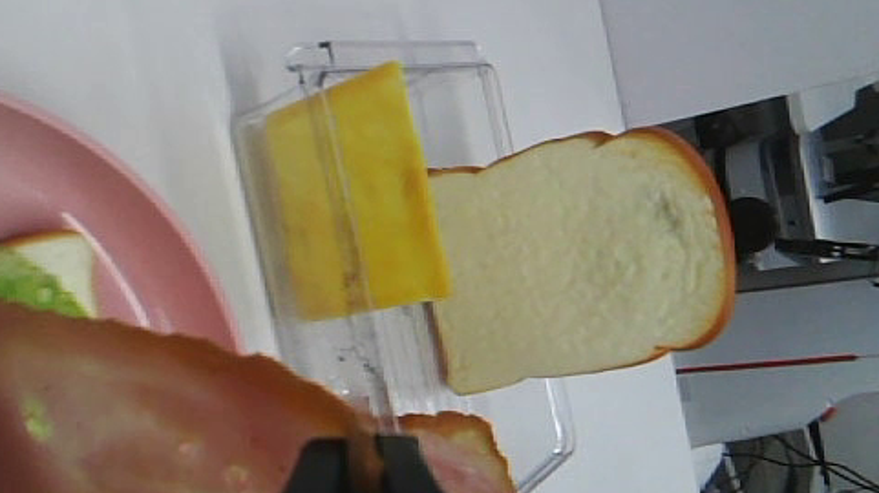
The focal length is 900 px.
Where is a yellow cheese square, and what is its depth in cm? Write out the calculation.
Location: (364, 190)
Edges: (332, 89), (376, 307)
Size in the image = √((376 - 332)² + (307 - 89)²) = 222 px
Real size ≈ 7.8 cm
Depth = focal length × real size / size in the image = 900 × 7.8 / 222 = 31.6 cm
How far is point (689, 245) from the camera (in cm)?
36.7
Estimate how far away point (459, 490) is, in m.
0.300
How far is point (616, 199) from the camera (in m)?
0.377
